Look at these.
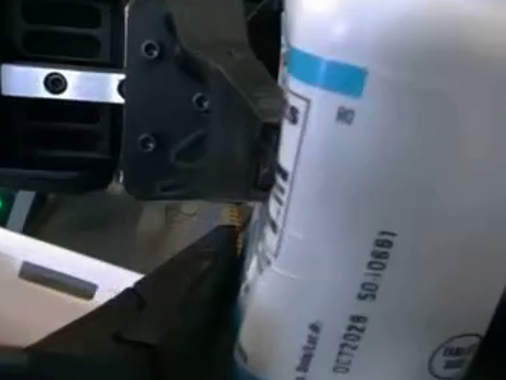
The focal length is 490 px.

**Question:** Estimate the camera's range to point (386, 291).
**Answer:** 7 centimeters

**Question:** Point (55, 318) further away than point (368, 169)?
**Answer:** yes

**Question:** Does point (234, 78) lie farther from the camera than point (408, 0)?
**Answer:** yes

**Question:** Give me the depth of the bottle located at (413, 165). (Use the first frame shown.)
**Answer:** 6 centimeters

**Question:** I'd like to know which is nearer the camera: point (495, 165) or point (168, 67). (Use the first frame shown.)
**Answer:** point (495, 165)

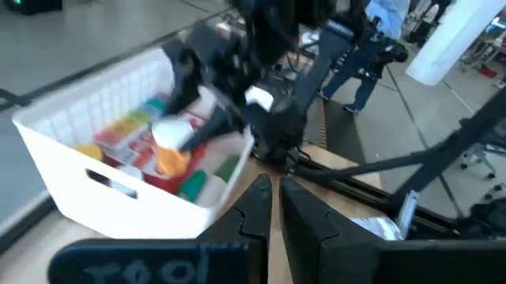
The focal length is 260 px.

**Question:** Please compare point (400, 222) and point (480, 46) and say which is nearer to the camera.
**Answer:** point (400, 222)

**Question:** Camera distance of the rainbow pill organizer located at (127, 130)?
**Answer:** 52 centimeters

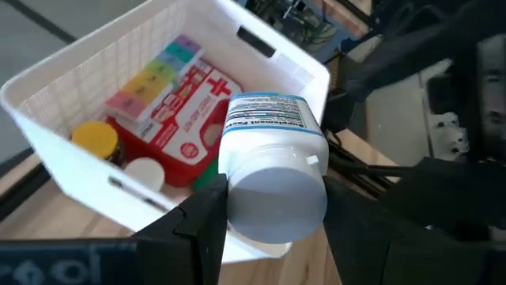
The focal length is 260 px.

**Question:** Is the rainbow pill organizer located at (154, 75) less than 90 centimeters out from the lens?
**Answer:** yes

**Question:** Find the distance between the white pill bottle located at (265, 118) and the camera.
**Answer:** 12 centimeters

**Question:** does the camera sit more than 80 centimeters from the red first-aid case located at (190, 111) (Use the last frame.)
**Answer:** no

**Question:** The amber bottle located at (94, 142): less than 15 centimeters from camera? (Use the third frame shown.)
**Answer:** no

